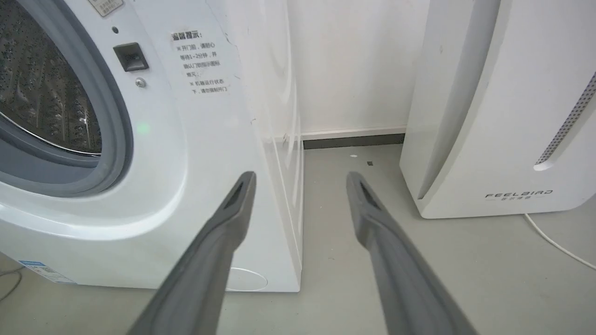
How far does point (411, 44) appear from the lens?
61.6 centimetres

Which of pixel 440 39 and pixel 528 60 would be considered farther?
pixel 440 39

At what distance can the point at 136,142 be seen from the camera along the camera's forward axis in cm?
25.2

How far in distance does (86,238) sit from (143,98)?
30.6 centimetres

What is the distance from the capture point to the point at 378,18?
23.06 inches

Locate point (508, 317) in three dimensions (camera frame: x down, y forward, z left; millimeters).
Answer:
(283, 403, -395)

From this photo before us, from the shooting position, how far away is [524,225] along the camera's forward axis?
0.53 meters

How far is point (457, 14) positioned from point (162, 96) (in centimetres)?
43.2

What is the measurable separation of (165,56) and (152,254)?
34.4 cm

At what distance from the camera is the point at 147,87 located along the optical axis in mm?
208

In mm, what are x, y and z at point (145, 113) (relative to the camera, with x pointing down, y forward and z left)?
(-53, 227, 153)

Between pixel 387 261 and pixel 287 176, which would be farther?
pixel 287 176

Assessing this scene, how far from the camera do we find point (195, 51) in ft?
0.55

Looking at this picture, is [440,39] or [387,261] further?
[440,39]

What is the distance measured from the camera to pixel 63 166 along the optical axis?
0.35m

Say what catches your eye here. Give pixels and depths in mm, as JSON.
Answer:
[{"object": "white appliance", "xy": [489, 117], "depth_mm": 357}]

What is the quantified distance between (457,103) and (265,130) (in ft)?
1.18

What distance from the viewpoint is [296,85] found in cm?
70.8
